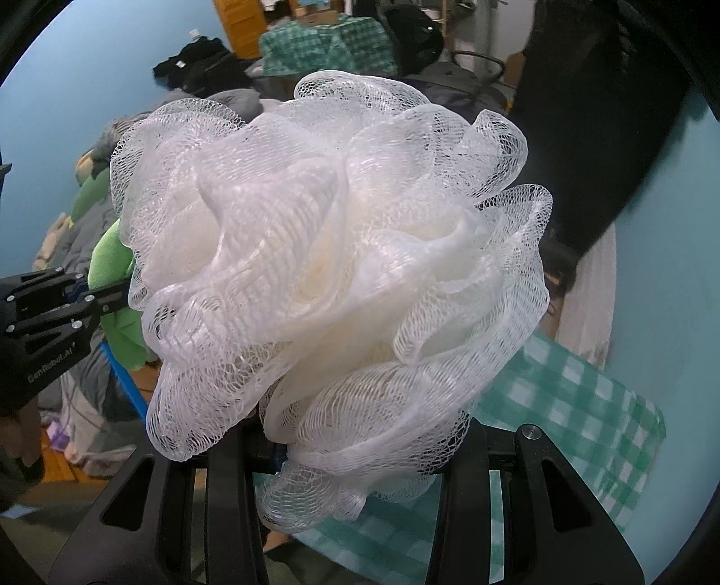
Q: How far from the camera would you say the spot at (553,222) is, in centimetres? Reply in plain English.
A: The range from the camera to the spot at (553,222) is 86.5 centimetres.
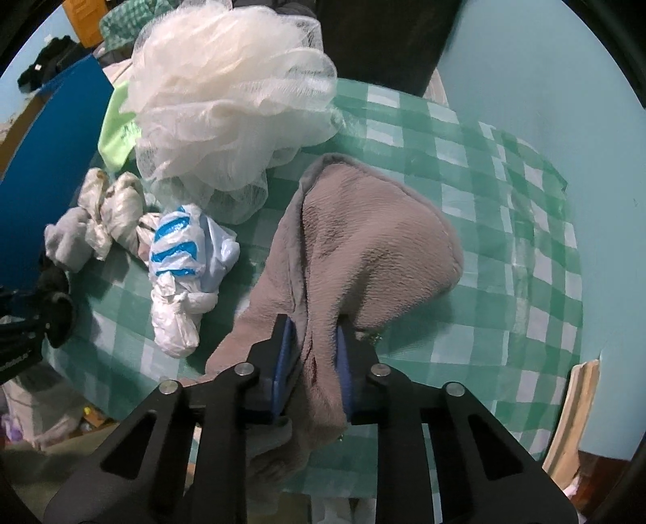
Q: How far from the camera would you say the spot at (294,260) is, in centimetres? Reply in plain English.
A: The range from the camera to the spot at (294,260) is 12.2 centimetres.
